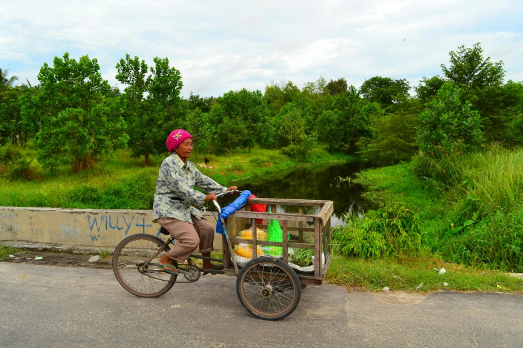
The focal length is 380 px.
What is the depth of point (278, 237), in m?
3.951
